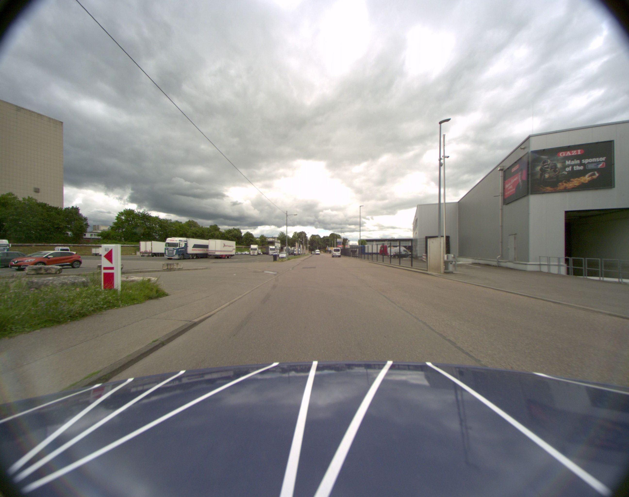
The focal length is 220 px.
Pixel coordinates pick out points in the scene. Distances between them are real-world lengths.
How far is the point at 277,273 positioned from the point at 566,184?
68.0 ft

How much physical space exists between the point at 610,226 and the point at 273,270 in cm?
2524

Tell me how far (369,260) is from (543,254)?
1754 centimetres

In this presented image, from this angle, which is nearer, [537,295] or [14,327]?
[14,327]

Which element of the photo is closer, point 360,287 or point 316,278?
point 360,287

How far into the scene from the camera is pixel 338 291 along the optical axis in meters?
8.85

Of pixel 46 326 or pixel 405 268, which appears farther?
pixel 405 268

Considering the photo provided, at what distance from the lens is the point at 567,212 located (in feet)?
48.0

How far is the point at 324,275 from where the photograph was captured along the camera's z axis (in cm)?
1448

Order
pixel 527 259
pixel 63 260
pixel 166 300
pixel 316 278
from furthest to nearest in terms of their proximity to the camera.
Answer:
pixel 63 260
pixel 527 259
pixel 316 278
pixel 166 300

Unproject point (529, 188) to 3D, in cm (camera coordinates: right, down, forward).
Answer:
(1497, -439, 1544)

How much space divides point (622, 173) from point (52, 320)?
26.4m

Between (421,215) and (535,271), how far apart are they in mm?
24370

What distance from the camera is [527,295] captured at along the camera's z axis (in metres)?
7.47

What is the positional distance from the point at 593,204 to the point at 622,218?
10.2 feet

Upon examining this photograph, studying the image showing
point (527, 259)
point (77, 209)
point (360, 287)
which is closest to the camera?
point (360, 287)

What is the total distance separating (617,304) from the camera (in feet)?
20.3

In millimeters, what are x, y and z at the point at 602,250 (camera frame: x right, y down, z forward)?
(21356, -36, 16430)

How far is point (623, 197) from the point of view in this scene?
13.7 meters

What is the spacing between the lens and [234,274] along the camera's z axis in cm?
1525

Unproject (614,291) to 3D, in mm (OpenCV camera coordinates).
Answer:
(11149, 1493, 8249)

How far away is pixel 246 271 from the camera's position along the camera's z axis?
17.5m

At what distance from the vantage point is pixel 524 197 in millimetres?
15891
